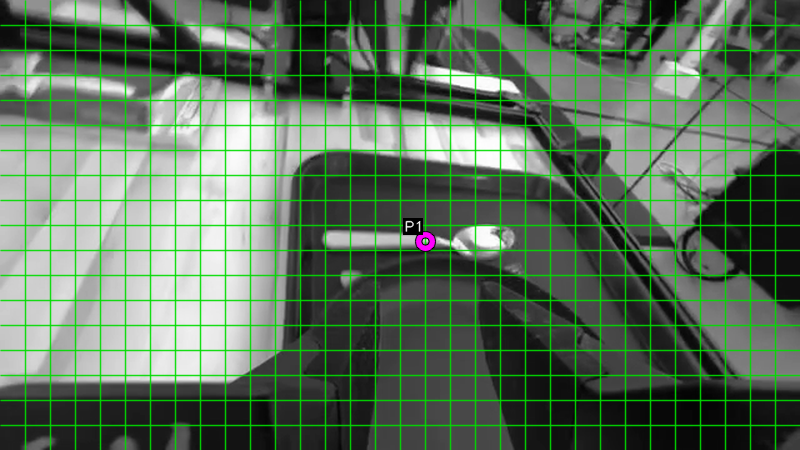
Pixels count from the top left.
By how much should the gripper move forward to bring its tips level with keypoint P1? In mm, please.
281mm
